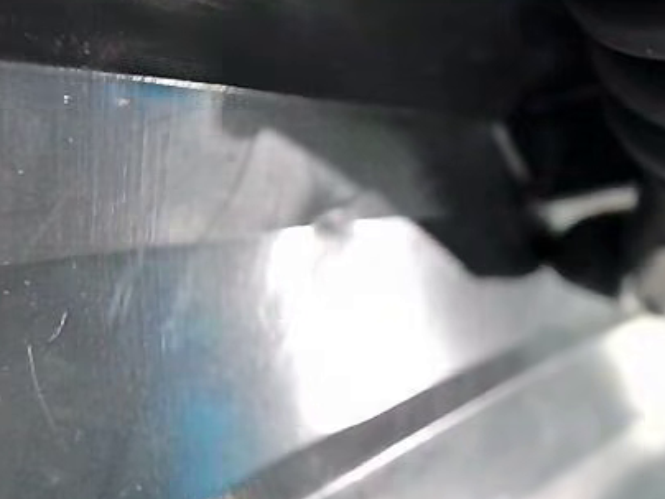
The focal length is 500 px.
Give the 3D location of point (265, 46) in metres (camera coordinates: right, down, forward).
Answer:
(-0.008, -0.027, 0.072)

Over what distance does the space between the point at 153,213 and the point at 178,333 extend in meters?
0.02

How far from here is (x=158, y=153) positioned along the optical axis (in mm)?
71

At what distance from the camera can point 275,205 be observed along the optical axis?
0.08 metres

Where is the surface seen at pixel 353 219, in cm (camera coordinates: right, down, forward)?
(0.4, -0.5, 8.4)

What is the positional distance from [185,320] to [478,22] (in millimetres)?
57

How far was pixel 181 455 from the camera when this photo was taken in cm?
6.4

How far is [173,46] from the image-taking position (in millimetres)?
70

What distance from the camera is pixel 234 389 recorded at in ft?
0.23

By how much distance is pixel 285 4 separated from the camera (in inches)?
2.60

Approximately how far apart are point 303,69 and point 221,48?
0.01 meters

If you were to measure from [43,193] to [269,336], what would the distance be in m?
0.03

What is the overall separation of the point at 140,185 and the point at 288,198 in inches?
0.79

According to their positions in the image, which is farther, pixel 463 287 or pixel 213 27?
pixel 463 287

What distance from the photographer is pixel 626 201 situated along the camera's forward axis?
3.48 inches

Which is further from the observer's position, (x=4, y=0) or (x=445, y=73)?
(x=445, y=73)

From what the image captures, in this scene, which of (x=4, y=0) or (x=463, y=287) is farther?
(x=463, y=287)

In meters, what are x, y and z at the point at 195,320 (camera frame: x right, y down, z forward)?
(-0.018, 0.010, 0.069)

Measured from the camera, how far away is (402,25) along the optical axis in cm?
7.1

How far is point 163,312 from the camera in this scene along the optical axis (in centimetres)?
6.7
